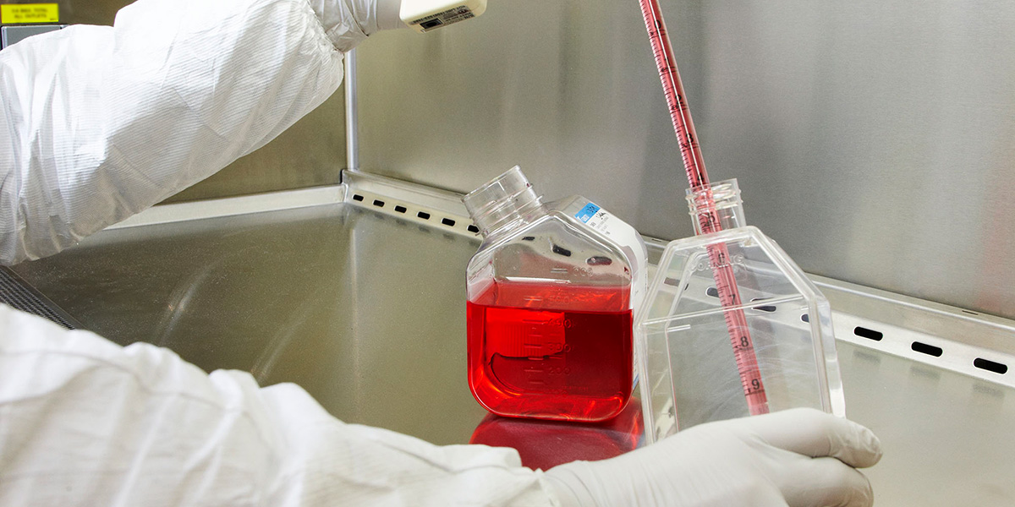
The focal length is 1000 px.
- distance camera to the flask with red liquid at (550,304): 517 millimetres
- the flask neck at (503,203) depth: 532 millimetres
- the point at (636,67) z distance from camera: 739 millimetres
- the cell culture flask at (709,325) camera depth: 506 millimetres
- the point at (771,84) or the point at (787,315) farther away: the point at (771,84)
